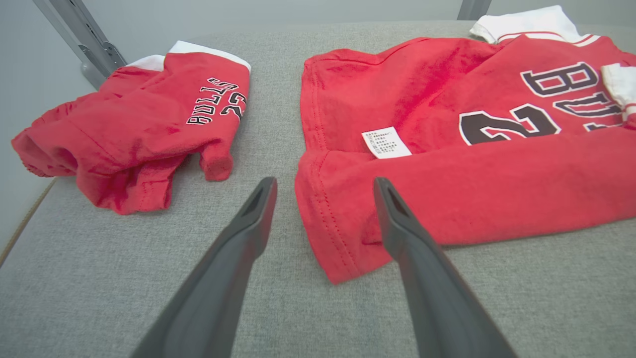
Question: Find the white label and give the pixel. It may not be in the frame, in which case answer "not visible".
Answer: (386, 142)

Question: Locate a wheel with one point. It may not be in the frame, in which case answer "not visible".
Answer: not visible

